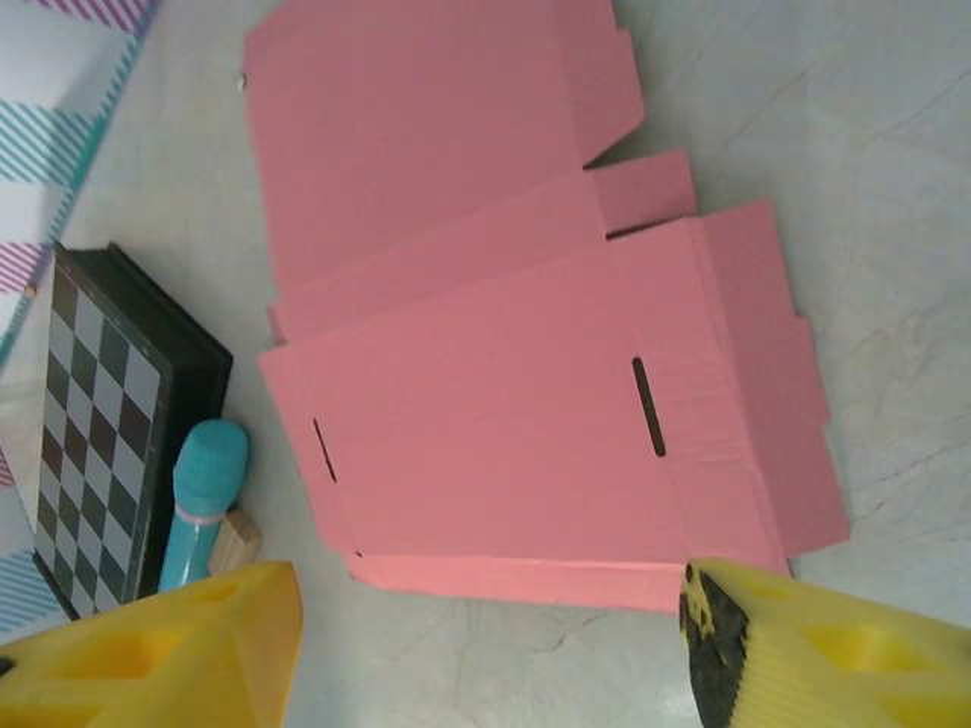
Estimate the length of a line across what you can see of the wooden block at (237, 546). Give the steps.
Real span ≈ 3.2 cm
Opposite edges: (217, 539), (256, 553)
Span in pixels = sqrt((256 - 217)^2 + (553 - 539)^2) = 41 px
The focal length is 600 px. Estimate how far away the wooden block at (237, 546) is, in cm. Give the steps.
Distance from the camera = focal length * real span / span in pixels = 600 * 3.2 / 41 = 46.8 cm
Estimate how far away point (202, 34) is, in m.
0.378
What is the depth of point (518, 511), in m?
0.272
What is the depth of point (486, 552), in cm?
29.1
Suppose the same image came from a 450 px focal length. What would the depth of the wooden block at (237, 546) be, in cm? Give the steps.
Distance from the camera = focal length * real span / span in pixels = 450 * 3.2 / 41 = 35.1 cm
